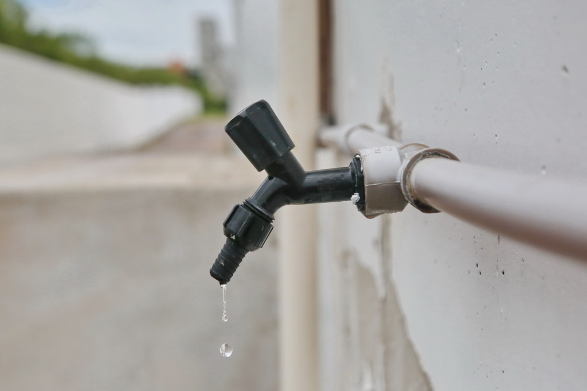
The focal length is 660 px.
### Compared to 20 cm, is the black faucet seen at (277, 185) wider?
no

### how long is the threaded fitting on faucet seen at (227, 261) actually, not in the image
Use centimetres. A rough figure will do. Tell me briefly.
My estimate is 3 cm.

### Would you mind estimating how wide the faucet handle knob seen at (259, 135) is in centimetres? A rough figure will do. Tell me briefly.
Best guess: 3 cm.

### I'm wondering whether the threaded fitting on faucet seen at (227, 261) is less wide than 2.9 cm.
yes

